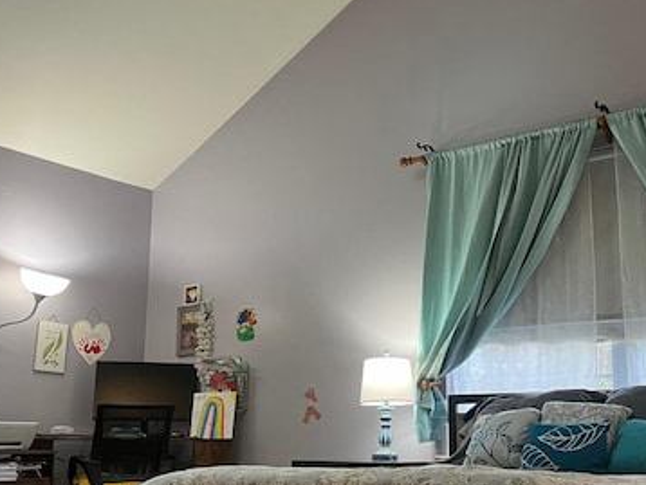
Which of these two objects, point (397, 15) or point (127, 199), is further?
point (127, 199)

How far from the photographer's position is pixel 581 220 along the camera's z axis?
12.8 ft

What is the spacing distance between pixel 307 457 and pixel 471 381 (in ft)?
3.87

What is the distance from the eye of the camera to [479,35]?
4489 millimetres

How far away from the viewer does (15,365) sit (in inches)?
195

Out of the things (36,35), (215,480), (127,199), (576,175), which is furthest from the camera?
(127,199)

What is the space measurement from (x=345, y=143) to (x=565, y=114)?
4.60 ft

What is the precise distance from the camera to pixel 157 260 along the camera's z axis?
5784 mm

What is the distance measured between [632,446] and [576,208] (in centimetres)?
146

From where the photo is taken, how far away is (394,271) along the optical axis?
4.53 m

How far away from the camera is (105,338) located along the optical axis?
17.9ft

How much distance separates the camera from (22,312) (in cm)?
504

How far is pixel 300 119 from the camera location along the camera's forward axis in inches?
205

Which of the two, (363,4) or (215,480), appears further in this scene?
(363,4)

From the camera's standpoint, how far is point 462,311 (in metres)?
4.06

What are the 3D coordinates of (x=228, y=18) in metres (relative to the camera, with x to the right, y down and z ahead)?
(-0.55, -1.32, 4.94)

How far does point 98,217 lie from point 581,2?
3369mm

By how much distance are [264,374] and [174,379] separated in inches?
23.1

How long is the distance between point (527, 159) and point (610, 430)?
161cm

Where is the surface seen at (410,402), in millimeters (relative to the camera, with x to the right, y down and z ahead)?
(455, 838, 4108)

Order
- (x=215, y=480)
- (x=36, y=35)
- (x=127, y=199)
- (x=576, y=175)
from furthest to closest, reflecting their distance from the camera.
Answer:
1. (x=127, y=199)
2. (x=36, y=35)
3. (x=576, y=175)
4. (x=215, y=480)

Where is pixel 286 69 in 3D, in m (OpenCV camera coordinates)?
(-0.23, -1.12, 5.35)

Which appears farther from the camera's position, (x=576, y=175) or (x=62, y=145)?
(x=62, y=145)
